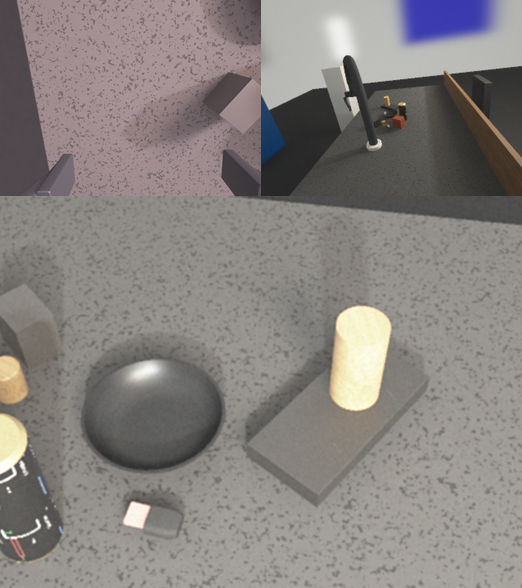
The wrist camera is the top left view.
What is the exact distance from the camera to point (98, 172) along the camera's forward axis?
0.297 metres

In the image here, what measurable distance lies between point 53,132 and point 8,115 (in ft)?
3.380

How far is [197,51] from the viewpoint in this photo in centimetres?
25.4

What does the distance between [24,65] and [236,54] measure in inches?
42.22

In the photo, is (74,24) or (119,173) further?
(119,173)

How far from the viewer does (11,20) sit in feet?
3.287

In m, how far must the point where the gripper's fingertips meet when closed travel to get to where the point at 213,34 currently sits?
0.192

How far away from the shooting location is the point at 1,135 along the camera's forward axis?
1160 millimetres

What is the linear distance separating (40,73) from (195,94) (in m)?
0.206

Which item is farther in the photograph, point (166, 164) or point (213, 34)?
point (166, 164)

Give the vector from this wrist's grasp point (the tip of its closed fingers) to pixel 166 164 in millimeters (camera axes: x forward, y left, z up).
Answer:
(157, -41, -52)

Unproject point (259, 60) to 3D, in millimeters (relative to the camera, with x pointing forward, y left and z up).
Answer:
(257, -167, 49)

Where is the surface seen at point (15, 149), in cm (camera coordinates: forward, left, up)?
(118.3, 67.9, -30.6)

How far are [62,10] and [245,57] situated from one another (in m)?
0.236

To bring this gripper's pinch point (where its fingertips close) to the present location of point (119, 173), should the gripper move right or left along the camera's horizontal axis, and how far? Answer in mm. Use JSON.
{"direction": "left", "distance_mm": 28}

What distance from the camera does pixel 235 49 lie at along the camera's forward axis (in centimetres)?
25.4

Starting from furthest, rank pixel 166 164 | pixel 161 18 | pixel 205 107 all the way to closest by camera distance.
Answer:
pixel 166 164 > pixel 205 107 > pixel 161 18

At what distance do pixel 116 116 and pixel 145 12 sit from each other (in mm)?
138

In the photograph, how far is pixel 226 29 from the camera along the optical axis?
0.812 ft

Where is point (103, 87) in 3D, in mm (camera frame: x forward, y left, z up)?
(265, 36, 13)

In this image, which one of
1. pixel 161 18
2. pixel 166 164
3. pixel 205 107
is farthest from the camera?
pixel 166 164

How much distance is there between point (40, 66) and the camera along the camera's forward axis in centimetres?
25.7

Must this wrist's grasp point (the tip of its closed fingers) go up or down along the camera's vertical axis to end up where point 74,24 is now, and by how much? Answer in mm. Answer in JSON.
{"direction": "up", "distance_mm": 137}

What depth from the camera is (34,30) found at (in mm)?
246

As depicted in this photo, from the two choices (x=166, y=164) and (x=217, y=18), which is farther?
(x=166, y=164)

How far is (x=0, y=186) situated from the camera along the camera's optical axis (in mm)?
1246

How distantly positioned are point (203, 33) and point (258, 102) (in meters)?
0.102
